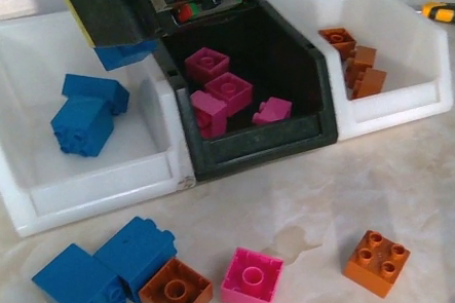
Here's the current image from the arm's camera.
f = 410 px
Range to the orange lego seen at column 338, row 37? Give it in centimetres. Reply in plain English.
43.8 centimeters.

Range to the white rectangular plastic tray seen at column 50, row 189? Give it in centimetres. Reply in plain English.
25.9 centimeters.

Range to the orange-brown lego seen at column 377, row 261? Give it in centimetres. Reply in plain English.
26.3 centimeters.

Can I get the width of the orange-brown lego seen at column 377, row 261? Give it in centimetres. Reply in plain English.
The orange-brown lego seen at column 377, row 261: about 3.1 centimeters.

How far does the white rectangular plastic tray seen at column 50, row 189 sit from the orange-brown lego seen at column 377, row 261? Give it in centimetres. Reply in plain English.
Close to 21.6 centimeters.

